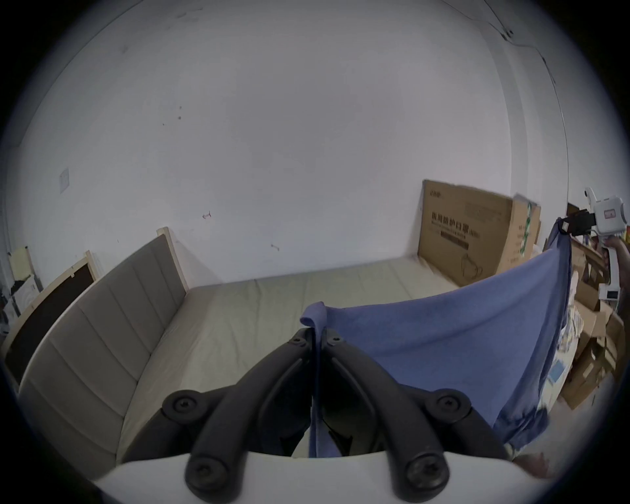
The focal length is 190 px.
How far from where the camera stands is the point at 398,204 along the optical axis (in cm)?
102.0

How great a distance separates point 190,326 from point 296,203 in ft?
2.539

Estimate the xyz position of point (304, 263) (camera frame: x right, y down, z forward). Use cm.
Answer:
(-5.9, 6.1, 104.9)

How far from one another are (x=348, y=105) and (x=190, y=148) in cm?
82.1

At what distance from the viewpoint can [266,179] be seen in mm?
839

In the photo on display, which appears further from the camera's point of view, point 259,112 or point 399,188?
point 399,188

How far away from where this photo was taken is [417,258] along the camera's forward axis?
3.634 feet

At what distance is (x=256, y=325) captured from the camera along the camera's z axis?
675 mm

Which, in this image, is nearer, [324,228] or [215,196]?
[215,196]

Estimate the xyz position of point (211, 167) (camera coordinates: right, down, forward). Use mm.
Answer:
(-503, -416, 755)

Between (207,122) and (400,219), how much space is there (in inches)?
46.85

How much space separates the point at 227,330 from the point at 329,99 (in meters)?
1.157

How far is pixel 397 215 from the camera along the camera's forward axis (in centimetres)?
104.8

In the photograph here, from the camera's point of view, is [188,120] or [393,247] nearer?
[188,120]

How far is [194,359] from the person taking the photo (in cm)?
50.5

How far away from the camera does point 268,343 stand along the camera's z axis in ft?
1.955

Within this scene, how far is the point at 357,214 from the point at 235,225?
2.134 ft

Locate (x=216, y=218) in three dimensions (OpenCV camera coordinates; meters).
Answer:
(-0.504, -0.178, 0.857)

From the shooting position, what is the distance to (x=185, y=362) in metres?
0.485

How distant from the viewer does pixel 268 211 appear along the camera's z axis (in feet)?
2.954

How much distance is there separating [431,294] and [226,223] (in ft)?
3.495
